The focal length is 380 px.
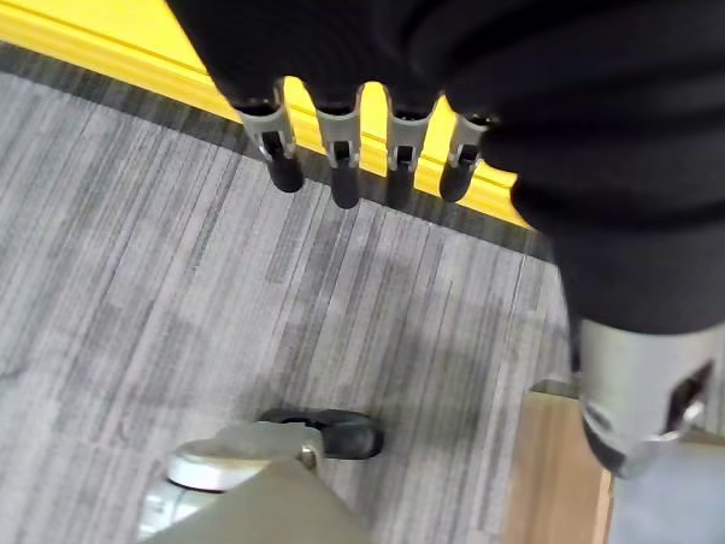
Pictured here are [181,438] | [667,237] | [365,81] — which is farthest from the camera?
[181,438]

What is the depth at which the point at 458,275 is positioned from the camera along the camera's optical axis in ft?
2.054

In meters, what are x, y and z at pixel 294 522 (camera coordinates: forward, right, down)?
(0.176, -0.033, 0.121)

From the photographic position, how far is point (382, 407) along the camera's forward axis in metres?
0.569

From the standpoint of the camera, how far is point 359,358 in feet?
1.907

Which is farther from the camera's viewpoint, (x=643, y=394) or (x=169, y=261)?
(x=169, y=261)

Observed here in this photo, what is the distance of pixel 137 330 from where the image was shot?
0.562 metres

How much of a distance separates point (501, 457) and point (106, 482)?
1.877ft

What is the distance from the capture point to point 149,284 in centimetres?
57.8

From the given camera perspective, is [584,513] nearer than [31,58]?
Yes

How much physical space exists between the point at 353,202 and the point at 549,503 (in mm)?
533

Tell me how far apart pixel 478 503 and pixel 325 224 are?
0.497 meters

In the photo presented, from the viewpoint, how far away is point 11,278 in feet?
1.841

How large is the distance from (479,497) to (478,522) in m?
0.036

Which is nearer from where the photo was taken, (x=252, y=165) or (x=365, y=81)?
(x=365, y=81)

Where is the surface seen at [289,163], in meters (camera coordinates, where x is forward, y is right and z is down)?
(0.160, -0.030, -0.044)

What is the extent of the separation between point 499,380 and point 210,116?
2.087 ft

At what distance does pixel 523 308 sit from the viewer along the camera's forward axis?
624 mm

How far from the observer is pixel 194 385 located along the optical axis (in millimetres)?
552

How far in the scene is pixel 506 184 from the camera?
45.0cm

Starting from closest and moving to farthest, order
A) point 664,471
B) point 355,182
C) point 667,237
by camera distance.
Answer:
point 667,237 < point 355,182 < point 664,471

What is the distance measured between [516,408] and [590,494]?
0.545 ft

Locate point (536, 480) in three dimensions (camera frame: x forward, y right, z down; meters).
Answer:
(0.528, 0.256, 0.308)
